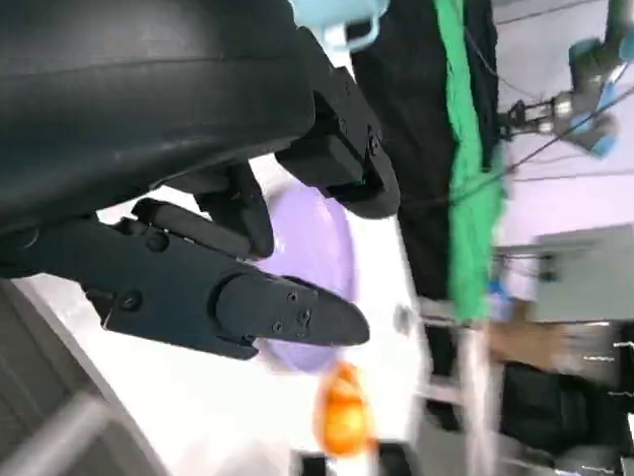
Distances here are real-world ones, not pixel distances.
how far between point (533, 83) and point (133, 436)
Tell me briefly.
Just about 7.0 feet.
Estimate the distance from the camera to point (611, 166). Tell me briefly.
Point (611, 166) sits about 5.8 feet away.
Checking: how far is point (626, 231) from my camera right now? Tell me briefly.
4.4 feet from the camera.
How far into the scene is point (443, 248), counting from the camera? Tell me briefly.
3.0 feet.
